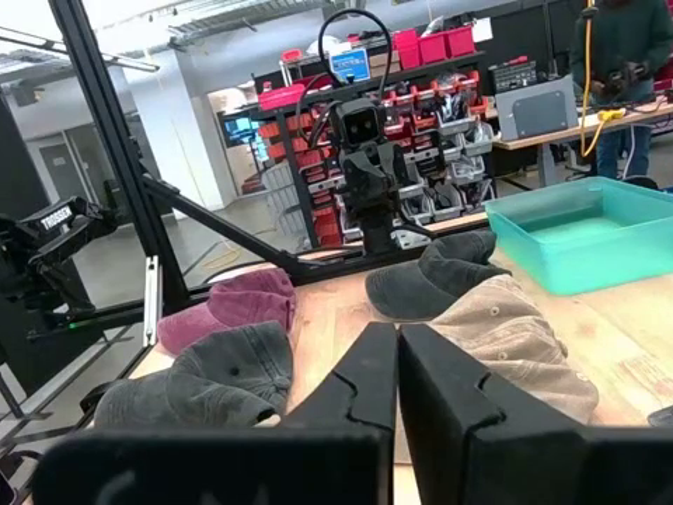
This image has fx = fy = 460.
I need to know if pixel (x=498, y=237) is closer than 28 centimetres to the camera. no
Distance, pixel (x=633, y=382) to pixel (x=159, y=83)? about 522 centimetres
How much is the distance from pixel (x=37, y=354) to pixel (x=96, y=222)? about 247 centimetres
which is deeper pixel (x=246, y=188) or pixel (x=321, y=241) pixel (x=246, y=188)
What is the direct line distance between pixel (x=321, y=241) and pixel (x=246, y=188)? about 258 centimetres
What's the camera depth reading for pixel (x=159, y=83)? about 479 centimetres
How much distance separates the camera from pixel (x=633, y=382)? about 35 centimetres
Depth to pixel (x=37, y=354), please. about 278 centimetres
